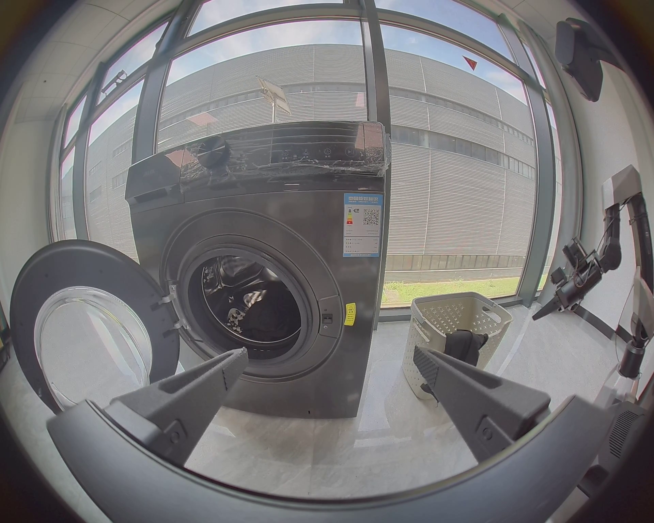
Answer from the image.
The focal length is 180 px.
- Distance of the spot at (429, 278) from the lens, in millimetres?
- 1030 mm.
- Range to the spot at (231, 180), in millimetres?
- 267 mm.
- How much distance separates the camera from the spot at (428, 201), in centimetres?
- 87.6 cm.
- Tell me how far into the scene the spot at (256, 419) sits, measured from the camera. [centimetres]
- 48.6 cm.
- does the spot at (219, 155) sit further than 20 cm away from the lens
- Yep.
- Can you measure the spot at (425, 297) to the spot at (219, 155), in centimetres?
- 78.5 cm.
